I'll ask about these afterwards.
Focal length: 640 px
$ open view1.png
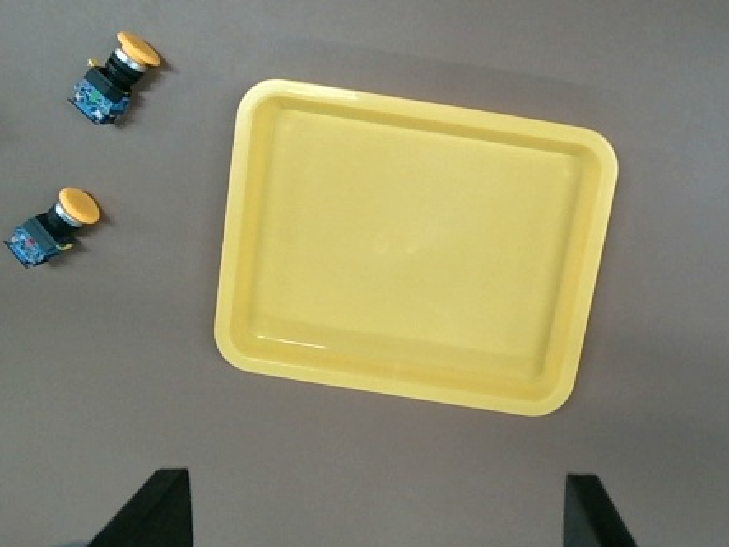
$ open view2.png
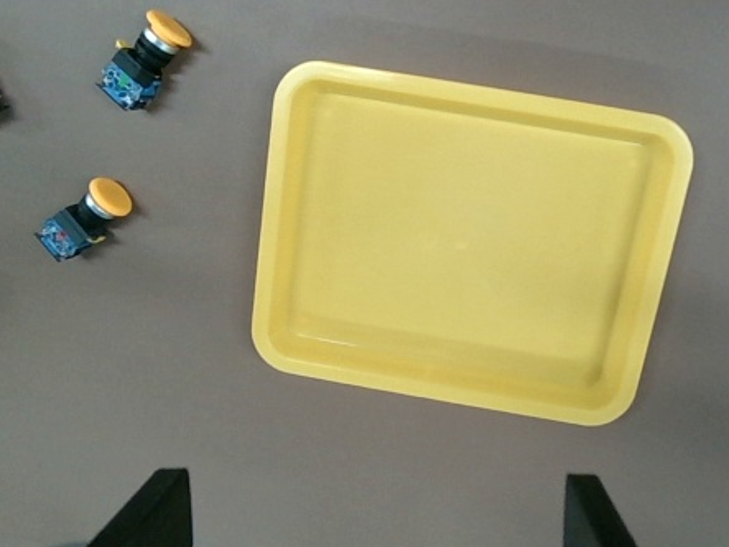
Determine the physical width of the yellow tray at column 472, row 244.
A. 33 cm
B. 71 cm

A

